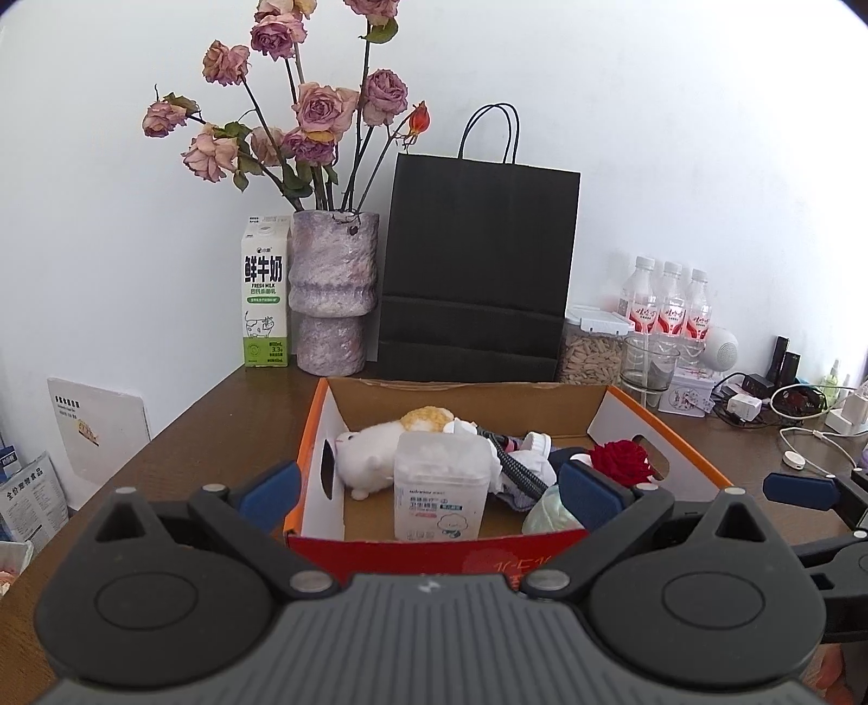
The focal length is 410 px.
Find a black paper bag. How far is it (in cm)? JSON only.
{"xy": [480, 236], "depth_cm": 52.3}
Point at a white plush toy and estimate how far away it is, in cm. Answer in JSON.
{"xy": [363, 454], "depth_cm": 32.6}
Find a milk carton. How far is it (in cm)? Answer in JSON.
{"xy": [266, 236], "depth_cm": 54.8}
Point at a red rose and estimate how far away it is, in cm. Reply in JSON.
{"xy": [622, 461], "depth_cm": 30.4}
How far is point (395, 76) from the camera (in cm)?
39.9
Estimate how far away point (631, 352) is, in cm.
54.8
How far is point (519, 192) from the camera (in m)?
0.500
